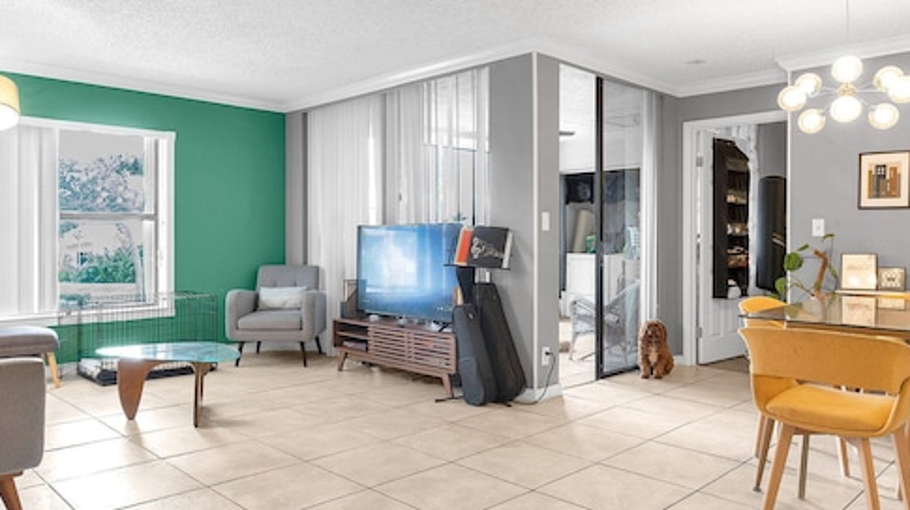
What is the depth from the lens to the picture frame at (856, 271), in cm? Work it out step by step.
Opposite edges: (839, 271), (877, 271)
Physical size across the line of sight: about 26.3 cm
Size in the image = 877 - 839 = 38 px
Focal length: about 700 px
Distance = focal length * physical size / size in the image = 700 * 26.3 / 38 = 484.5 cm
